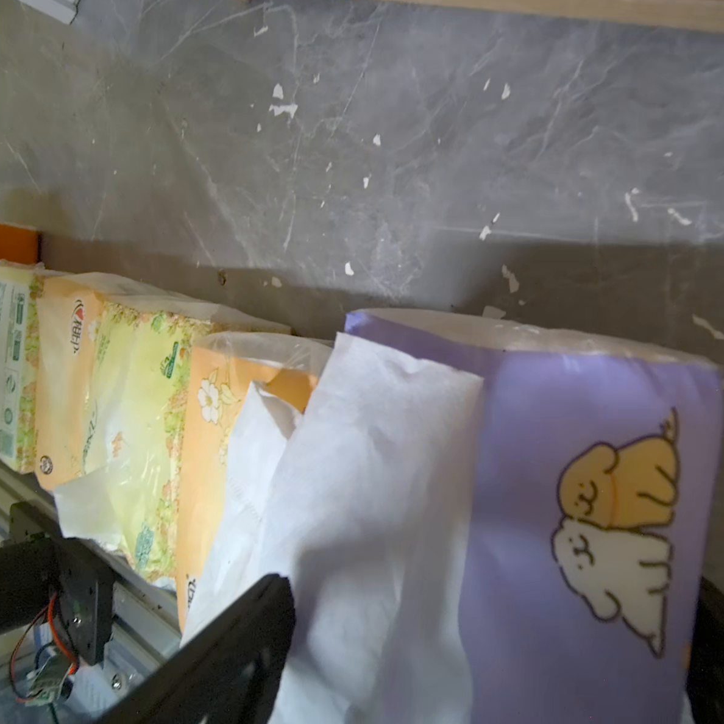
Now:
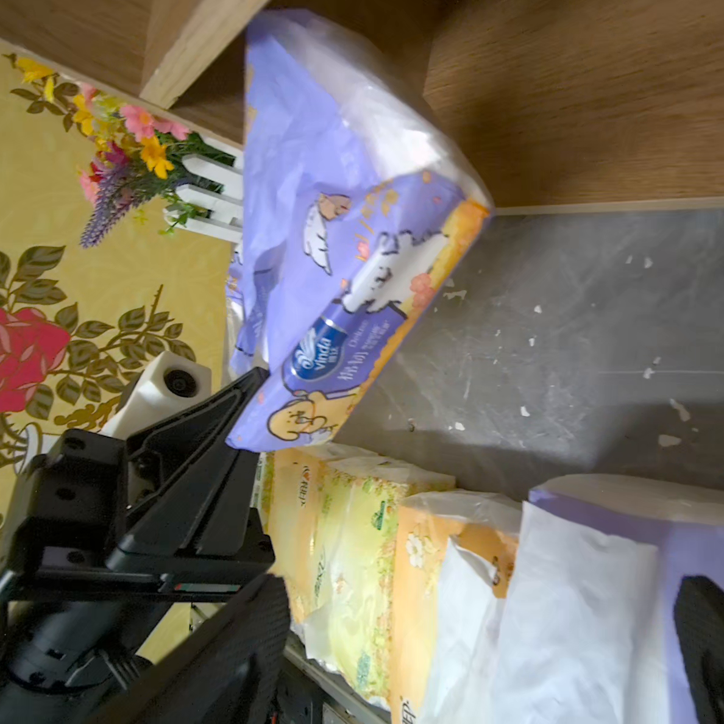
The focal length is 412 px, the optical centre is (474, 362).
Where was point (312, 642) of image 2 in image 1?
[70, 516]
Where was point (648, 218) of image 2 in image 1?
[515, 29]
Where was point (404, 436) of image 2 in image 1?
[214, 289]
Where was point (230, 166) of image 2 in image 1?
out of view
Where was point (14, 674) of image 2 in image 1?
out of view
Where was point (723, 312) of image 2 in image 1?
[572, 165]
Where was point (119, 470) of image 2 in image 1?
out of view
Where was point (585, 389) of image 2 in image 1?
[418, 247]
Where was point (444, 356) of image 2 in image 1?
[267, 193]
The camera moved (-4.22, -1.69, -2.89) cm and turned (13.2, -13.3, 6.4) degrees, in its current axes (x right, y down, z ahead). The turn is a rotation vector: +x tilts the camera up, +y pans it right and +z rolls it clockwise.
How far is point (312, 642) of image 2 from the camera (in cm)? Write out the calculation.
Same point in image 1: (70, 516)
Lens distortion: small, but non-square pixels can throw off triangulation
Estimated depth ≈ 26.7 cm
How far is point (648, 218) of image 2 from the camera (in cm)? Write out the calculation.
Same point in image 1: (515, 29)
Lens distortion: small, but non-square pixels can throw off triangulation
Estimated depth ≈ 19.9 cm
